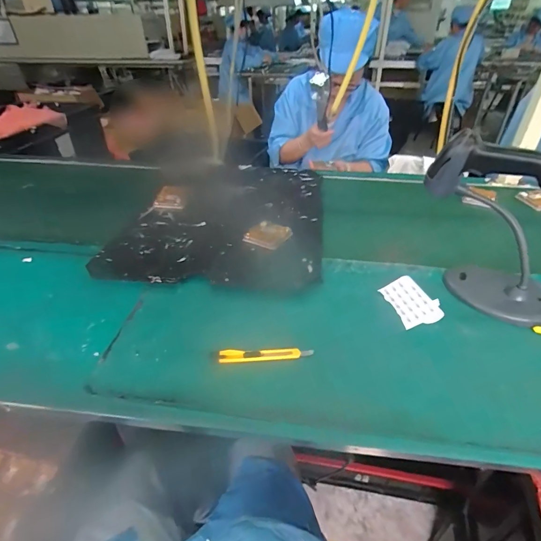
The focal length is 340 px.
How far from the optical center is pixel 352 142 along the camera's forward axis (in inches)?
52.27

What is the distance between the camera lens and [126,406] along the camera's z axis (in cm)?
44.0

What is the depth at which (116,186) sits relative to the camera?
3.323 feet

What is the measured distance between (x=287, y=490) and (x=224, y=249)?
0.443m

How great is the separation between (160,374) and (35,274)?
1.306 feet

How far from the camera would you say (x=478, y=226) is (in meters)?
0.777

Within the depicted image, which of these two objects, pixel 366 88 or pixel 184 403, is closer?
pixel 184 403

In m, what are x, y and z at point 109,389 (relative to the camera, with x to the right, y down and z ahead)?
(-0.214, 0.157, 0.462)

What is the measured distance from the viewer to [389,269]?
2.095 feet

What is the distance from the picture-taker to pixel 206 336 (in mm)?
524

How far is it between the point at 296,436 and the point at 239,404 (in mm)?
80

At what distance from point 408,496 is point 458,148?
101.1cm

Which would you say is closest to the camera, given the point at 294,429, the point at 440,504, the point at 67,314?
the point at 294,429

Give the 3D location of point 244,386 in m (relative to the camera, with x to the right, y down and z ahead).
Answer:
(-0.034, 0.153, 0.458)

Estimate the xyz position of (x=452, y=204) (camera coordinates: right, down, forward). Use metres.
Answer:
(0.453, -0.164, 0.839)

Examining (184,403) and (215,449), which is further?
(215,449)

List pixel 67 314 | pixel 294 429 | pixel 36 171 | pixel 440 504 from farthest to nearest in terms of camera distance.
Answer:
pixel 36 171 → pixel 440 504 → pixel 67 314 → pixel 294 429

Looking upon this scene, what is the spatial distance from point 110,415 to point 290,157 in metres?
1.031

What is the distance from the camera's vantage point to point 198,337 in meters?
0.523

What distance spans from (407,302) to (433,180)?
0.199 metres

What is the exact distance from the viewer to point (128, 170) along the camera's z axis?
1063 mm

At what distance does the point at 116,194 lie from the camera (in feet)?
3.336

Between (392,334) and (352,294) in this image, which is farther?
(352,294)
